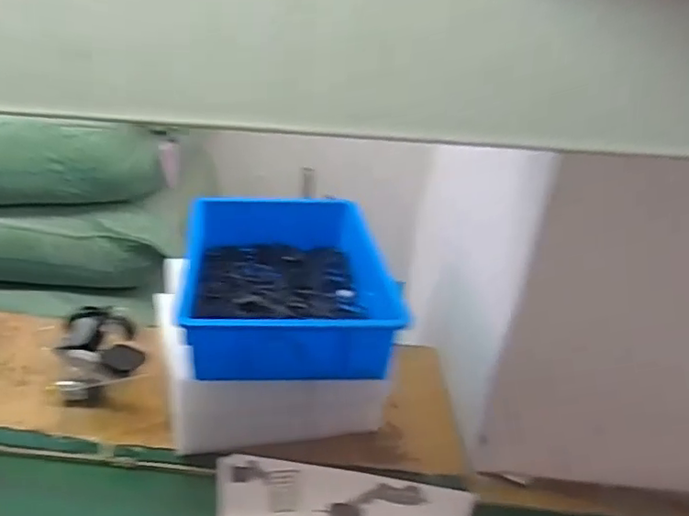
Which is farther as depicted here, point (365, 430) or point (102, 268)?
point (102, 268)

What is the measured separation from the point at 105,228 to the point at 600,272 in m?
1.31

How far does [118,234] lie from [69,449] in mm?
1057

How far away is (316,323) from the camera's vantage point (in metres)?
0.70

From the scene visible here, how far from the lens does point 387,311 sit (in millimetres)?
812

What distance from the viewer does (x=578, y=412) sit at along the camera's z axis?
933 mm

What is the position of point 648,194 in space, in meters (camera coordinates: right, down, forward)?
(0.362, -0.071, 0.797)

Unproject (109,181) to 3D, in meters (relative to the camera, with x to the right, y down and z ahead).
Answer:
(-0.662, -0.211, 1.639)

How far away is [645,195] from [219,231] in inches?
23.92

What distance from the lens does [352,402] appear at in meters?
0.79

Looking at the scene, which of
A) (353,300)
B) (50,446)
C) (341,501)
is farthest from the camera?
(353,300)

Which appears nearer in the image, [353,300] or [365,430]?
[365,430]

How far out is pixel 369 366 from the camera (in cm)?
73.3

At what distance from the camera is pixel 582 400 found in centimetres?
92.6

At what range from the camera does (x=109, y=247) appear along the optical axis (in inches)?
66.63

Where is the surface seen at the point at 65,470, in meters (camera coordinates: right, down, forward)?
(-0.363, 0.276, 0.712)

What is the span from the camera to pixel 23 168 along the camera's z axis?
5.184 ft

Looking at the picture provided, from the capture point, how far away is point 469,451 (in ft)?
2.69

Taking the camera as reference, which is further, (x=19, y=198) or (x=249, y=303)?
(x=19, y=198)

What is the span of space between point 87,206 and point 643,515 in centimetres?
149.9

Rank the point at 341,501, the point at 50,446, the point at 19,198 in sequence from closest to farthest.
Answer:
the point at 341,501 → the point at 50,446 → the point at 19,198

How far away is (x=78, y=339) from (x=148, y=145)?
36.48 inches

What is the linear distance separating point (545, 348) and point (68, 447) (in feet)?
2.38
